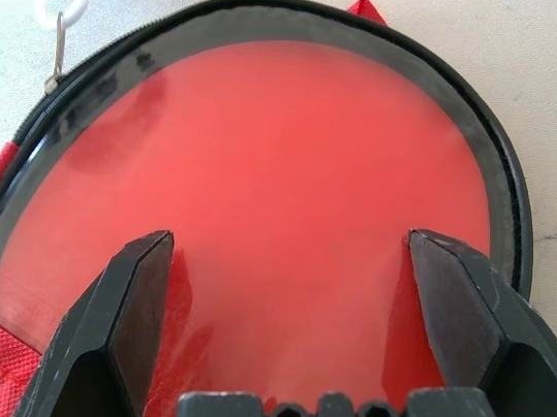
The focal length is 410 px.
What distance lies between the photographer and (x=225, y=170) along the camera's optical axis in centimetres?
15.1

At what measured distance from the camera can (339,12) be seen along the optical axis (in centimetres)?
16.8

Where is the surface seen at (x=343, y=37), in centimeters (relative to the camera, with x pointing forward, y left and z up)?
(17.1, -2.7, 7.1)

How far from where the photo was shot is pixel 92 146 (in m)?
0.156

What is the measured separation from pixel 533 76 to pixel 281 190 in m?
0.122

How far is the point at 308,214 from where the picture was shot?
14.4 cm

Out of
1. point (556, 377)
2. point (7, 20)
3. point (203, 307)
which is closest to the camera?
point (556, 377)

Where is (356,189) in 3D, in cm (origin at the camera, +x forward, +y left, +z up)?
(14.7, -2.8, 0.7)

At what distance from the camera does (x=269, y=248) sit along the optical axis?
0.455 feet

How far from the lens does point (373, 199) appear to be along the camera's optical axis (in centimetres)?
14.6

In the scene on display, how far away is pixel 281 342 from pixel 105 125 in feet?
0.355

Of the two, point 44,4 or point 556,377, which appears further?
point 44,4

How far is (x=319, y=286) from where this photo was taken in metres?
0.134

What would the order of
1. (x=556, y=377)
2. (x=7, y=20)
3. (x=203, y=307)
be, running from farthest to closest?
(x=7, y=20), (x=203, y=307), (x=556, y=377)

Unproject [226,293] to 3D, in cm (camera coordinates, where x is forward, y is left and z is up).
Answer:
(13.2, 1.7, -2.8)

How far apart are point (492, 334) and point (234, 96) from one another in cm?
12.5

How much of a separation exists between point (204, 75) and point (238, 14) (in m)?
0.031

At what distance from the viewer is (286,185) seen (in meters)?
0.148

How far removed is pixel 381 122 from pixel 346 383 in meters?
0.095

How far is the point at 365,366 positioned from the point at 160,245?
0.071 m

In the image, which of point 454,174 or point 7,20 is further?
point 7,20

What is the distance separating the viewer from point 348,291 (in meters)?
0.133

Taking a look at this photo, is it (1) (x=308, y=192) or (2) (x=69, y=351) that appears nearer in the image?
(2) (x=69, y=351)
